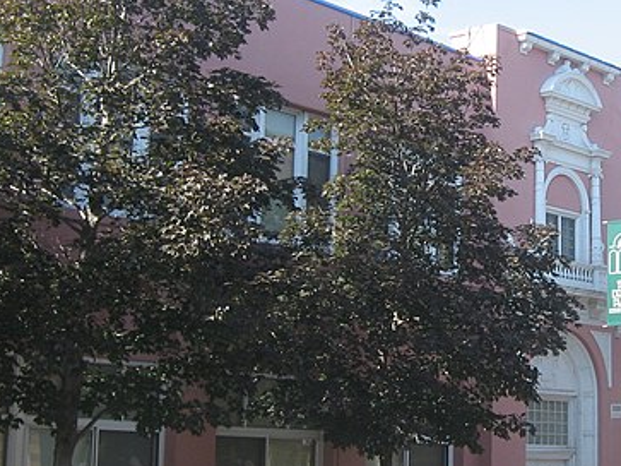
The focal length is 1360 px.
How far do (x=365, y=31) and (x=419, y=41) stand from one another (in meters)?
1.04

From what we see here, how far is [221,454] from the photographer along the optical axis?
2328cm

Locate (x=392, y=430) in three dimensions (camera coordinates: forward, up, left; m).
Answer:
(19.80, -2.87, -1.20)

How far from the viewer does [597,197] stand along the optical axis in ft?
101

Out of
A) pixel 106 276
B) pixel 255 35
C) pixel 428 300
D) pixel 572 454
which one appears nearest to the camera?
pixel 106 276

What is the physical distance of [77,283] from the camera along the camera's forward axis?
15060 mm

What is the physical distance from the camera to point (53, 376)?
17.3 meters

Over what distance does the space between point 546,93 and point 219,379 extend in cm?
1541

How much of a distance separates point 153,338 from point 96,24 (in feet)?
12.0

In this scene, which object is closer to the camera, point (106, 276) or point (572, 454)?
point (106, 276)

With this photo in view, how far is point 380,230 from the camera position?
782 inches

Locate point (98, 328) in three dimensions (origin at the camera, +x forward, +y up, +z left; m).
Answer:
(15.57, -1.06, 2.36)

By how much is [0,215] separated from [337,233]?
4645mm

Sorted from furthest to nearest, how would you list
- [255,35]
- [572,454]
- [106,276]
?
[572,454]
[255,35]
[106,276]

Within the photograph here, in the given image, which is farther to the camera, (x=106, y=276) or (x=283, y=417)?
(x=283, y=417)

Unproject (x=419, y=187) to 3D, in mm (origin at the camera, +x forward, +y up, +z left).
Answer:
(20025, 670, -1616)

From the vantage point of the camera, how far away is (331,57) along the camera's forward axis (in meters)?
21.8

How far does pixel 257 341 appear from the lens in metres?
16.2

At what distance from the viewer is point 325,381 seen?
19.5 m

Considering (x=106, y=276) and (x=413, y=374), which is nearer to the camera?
(x=106, y=276)

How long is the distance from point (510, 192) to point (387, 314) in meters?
2.87

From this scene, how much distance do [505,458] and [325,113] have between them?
851 centimetres

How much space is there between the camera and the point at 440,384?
19.8 meters
